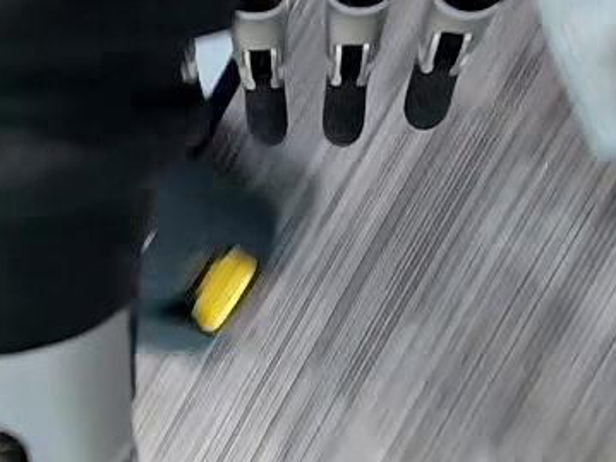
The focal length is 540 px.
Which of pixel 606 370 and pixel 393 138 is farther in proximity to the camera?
pixel 393 138

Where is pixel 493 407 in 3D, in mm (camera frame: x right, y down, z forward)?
(200, 194, 621)

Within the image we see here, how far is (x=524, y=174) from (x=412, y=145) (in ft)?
0.49

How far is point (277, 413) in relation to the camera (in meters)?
0.77

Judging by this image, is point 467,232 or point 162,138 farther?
point 467,232

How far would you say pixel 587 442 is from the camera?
22.40 inches

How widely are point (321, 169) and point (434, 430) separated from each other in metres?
0.40

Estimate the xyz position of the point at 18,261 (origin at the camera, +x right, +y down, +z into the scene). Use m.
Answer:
(-0.028, 0.003, 0.050)

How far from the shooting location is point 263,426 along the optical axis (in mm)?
774

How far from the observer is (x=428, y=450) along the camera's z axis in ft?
2.11

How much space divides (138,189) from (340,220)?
0.74m

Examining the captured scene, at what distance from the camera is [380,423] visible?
26.90 inches

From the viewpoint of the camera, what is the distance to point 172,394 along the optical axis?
2.896 feet

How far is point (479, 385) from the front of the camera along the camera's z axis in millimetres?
634

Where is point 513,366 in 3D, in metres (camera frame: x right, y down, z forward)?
(0.222, 0.149, 0.623)

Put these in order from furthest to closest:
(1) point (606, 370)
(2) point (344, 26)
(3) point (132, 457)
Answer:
1. (1) point (606, 370)
2. (2) point (344, 26)
3. (3) point (132, 457)

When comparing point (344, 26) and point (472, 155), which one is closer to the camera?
point (344, 26)

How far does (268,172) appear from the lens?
0.89 m

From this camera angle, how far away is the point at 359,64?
0.540 feet

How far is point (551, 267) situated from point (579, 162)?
0.402ft

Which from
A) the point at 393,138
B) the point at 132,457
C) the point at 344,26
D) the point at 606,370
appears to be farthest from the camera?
the point at 393,138

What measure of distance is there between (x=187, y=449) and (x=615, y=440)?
0.58 meters

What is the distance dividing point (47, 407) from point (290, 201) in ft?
2.61
